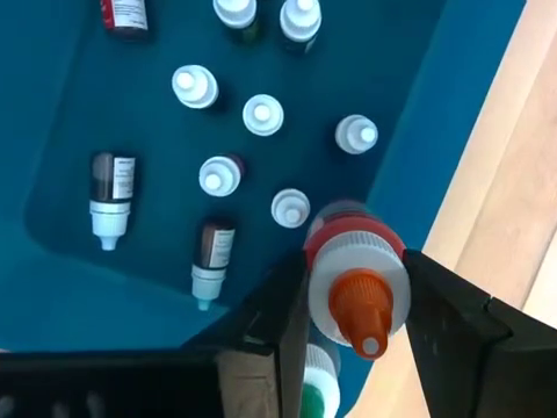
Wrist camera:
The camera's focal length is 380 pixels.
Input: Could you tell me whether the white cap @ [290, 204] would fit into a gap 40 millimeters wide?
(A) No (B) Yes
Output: B
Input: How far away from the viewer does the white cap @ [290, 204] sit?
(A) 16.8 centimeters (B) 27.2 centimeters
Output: A
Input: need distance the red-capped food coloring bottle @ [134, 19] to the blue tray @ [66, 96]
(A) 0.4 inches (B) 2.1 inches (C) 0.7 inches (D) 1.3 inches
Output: B
